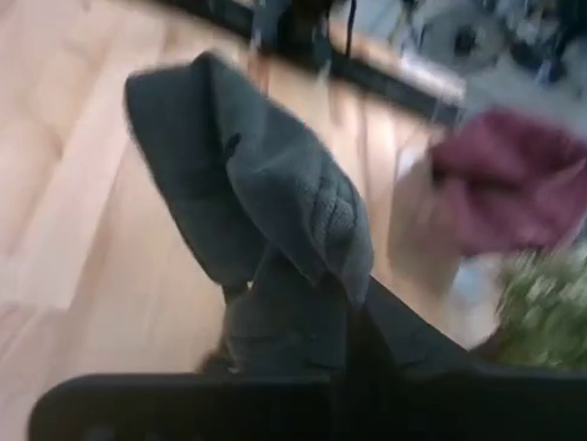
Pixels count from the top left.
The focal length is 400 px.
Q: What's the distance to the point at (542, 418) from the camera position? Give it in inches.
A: About 1.4 in from the camera.
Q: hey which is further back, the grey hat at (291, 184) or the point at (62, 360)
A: The farther one is the point at (62, 360).
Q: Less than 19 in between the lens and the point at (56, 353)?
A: Yes
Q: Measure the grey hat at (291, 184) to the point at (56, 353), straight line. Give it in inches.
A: Estimated: 9.8 in.
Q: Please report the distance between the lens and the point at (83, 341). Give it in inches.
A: Roughly 11.2 in from the viewpoint.
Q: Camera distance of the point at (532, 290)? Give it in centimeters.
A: That's 30.0 cm.
